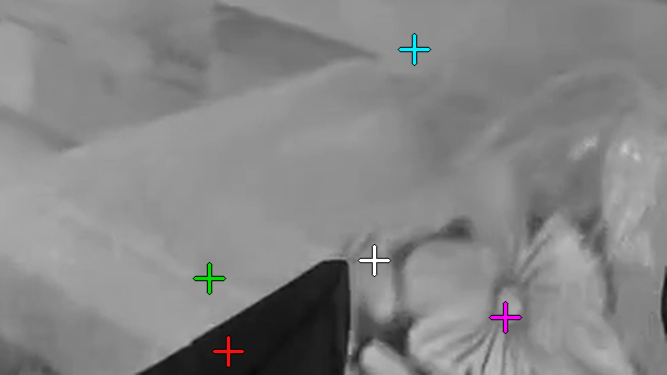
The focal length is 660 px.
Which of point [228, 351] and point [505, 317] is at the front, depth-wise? point [228, 351]
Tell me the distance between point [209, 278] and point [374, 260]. 3.7 inches
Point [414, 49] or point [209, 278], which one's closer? point [414, 49]
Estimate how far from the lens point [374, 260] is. 10.1 inches
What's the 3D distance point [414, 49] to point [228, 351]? 7.2 inches
